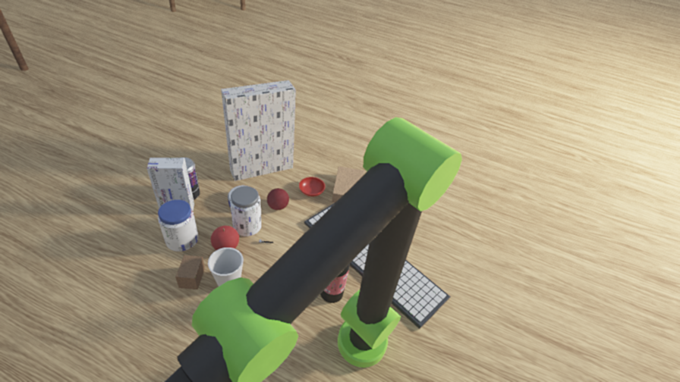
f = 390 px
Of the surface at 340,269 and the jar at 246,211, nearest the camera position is the surface at 340,269.
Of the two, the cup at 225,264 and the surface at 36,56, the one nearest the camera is the cup at 225,264.
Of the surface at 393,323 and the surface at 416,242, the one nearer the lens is the surface at 393,323.
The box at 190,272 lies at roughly 0.935 metres from the camera.
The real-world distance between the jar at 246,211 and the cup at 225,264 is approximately 0.145 metres.
